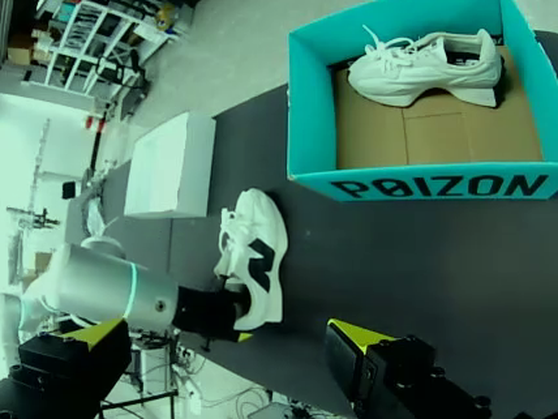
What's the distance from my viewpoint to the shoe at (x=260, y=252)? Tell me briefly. 1.7 feet, roughly.
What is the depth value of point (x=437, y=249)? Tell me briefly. About 1.3 feet.
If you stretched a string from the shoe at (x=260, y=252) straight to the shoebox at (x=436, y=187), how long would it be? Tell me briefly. Estimated: 1.1 feet.
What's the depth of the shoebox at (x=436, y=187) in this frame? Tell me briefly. Depth: 1.1 feet.
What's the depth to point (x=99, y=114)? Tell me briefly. That's 13.3 feet.
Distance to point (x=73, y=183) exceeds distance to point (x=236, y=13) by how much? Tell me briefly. Roughly 1.7 feet.
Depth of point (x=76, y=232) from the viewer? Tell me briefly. Maybe 6.0 feet.
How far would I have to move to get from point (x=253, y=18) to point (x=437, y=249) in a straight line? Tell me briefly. Around 8.0 feet.
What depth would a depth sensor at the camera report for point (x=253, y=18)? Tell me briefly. Close to 6.6 feet.
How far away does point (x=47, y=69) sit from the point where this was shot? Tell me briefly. It's roughly 10.2 feet from the lens.
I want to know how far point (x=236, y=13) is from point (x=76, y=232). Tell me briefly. roughly 8.3 feet
